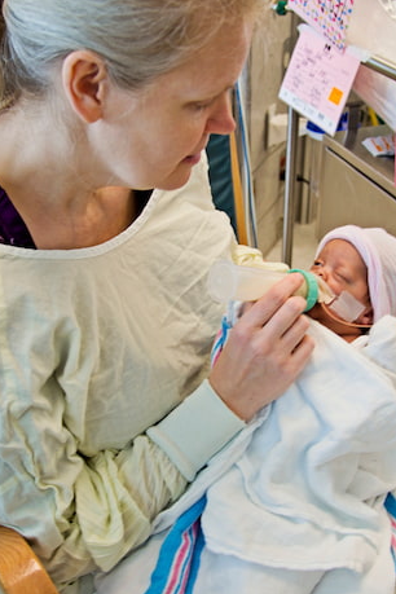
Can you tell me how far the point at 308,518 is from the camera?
0.85m

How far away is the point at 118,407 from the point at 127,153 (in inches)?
13.6

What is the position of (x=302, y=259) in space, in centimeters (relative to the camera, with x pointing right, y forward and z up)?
(42, 263, 15)

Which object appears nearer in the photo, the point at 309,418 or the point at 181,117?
the point at 181,117

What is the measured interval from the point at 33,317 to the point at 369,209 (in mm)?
1312

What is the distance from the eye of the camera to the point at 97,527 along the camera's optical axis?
0.83m

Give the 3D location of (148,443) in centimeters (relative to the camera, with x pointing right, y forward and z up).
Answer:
(-7, 92, -20)

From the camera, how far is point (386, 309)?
1.15m

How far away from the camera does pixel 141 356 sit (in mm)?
915

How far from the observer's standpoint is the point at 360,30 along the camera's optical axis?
1.58 m

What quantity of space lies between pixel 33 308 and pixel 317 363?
0.40 metres

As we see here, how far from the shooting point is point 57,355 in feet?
2.74

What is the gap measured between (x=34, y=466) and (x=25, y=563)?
11 cm

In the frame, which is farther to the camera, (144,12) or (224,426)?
(224,426)

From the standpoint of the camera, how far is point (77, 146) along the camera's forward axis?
806mm

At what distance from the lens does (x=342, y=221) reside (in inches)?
81.3

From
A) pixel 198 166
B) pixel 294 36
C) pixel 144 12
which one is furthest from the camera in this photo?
pixel 294 36

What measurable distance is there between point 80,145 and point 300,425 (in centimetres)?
46

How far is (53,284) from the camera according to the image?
83cm

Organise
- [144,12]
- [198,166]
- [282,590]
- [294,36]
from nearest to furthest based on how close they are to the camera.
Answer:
[144,12]
[282,590]
[198,166]
[294,36]

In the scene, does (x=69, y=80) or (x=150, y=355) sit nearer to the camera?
(x=69, y=80)

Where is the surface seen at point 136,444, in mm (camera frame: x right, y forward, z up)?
(-86, 917, -207)

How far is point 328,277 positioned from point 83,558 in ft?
2.05
